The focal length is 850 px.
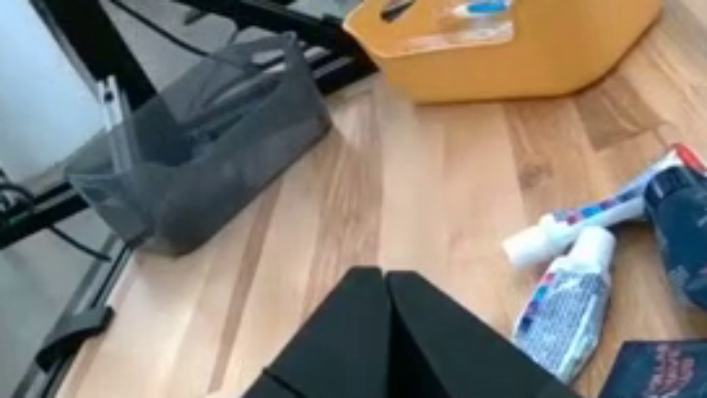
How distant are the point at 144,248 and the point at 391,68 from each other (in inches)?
9.67

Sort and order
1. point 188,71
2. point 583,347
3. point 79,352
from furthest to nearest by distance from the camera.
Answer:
point 188,71
point 79,352
point 583,347

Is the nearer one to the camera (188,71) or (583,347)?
(583,347)

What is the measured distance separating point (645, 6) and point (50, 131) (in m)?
3.75

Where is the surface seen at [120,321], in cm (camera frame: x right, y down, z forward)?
(-16.8, 8.7, 60.0)

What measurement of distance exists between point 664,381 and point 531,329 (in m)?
0.06

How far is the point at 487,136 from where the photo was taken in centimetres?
55.1

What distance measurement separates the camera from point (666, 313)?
0.34 metres

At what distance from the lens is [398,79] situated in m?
0.62

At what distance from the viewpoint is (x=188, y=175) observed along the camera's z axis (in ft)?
2.07

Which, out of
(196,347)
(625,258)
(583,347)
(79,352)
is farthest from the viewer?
(79,352)

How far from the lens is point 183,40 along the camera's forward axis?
2.631 ft

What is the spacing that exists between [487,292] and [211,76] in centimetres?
41.7

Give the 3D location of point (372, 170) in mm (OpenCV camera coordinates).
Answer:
(13, -21, 597)

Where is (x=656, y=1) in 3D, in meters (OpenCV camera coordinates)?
(0.199, -0.131, 0.563)

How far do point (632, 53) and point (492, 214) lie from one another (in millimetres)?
164

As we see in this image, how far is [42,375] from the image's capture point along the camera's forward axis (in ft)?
1.93

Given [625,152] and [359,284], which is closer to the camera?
[359,284]

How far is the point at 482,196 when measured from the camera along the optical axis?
49.2 cm

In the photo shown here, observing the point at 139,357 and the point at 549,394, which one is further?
the point at 139,357

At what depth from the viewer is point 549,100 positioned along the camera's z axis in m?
0.55

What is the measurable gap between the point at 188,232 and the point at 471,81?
0.787 ft

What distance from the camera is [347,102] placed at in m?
0.74
